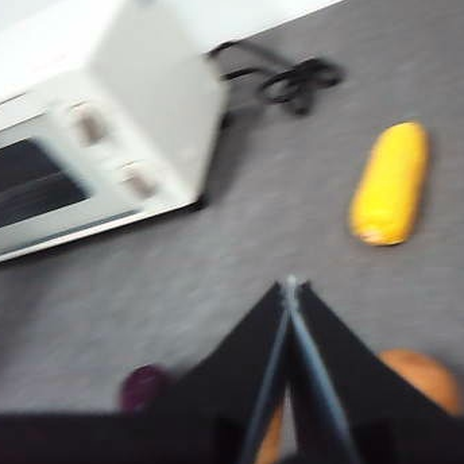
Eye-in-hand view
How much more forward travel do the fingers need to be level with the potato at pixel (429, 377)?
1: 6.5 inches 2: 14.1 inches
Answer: 1: 6.5 inches
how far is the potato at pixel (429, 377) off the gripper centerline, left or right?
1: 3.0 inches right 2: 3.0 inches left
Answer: 1: 3.0 inches right
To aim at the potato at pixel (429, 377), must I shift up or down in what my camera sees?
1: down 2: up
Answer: 1: down
